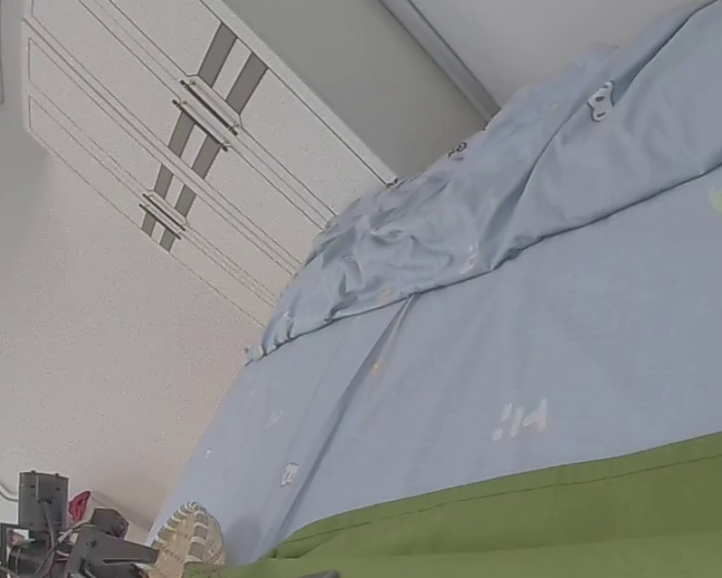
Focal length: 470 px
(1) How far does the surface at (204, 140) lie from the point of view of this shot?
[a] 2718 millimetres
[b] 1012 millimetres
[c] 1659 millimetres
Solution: [c] 1659 millimetres
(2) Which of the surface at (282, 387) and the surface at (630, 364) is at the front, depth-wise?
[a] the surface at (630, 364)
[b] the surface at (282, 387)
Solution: [a] the surface at (630, 364)
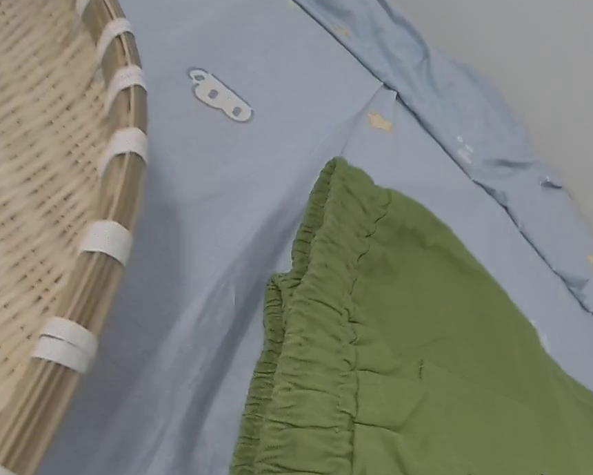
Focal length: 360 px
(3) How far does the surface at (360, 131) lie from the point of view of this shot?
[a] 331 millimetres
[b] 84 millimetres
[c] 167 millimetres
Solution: [a] 331 millimetres
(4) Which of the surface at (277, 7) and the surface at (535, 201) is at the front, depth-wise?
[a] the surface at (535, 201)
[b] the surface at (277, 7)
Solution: [b] the surface at (277, 7)
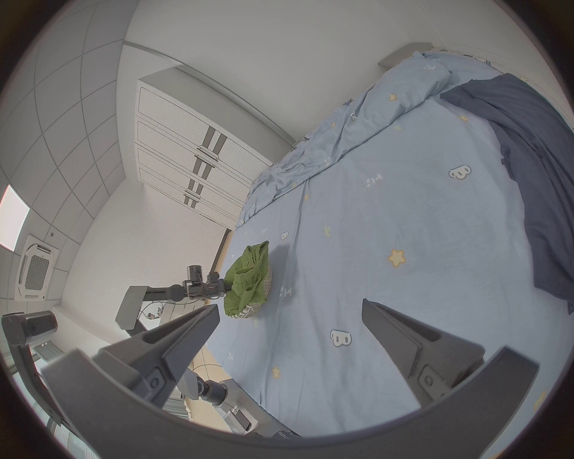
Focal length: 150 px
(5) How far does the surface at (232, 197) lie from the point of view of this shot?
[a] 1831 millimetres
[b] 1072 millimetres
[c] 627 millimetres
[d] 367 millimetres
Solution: [a] 1831 millimetres
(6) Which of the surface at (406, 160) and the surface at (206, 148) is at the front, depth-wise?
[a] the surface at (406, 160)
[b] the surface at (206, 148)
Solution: [a] the surface at (406, 160)
